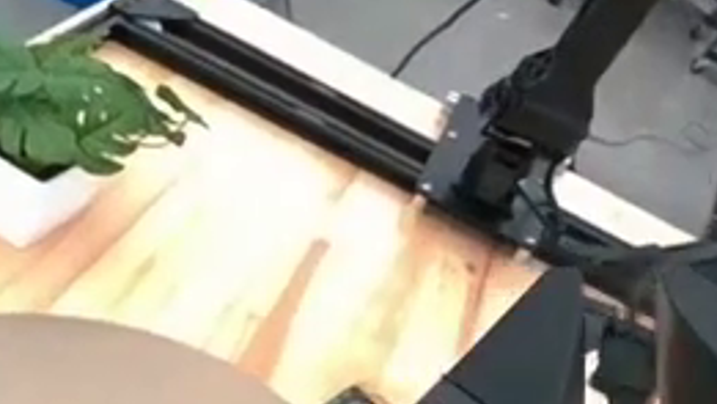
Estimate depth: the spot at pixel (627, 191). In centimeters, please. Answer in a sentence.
Along the camera's viewing axis, the spot at pixel (627, 191) is 280.6 centimeters out.

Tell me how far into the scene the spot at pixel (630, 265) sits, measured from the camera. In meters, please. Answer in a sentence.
Measured from the camera, the spot at pixel (630, 265) is 0.792 meters away.

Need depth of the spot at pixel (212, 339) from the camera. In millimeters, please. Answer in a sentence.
The distance between the lens and the spot at pixel (212, 339) is 627 millimeters.

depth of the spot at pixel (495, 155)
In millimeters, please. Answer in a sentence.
The camera is separated from the spot at pixel (495, 155) by 808 millimeters.

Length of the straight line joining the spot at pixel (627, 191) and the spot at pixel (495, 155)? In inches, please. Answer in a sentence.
The distance of the spot at pixel (627, 191) from the spot at pixel (495, 155) is about 84.0 inches.

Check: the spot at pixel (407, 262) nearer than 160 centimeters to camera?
yes

